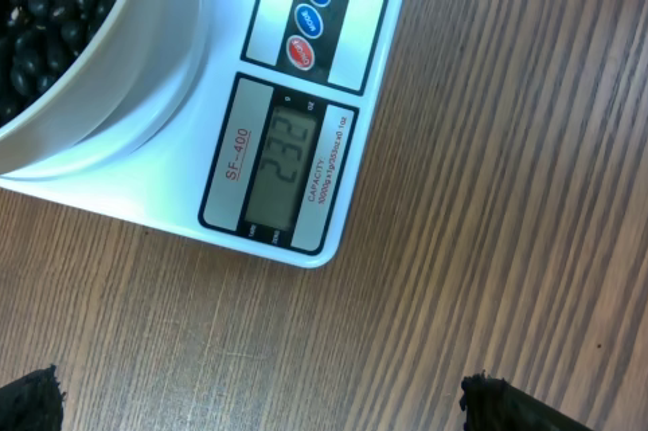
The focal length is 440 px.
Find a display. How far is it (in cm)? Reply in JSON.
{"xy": [277, 187], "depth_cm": 18.8}
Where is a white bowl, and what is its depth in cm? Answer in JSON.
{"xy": [79, 101], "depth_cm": 11.6}
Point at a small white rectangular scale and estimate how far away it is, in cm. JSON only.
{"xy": [238, 180], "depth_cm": 18.7}
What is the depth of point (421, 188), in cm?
20.5
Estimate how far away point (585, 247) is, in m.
0.203
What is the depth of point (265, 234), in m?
0.189
